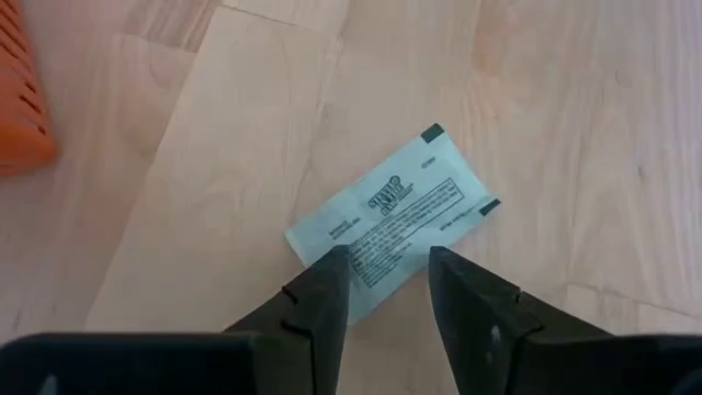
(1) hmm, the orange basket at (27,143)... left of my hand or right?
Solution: My answer: left.
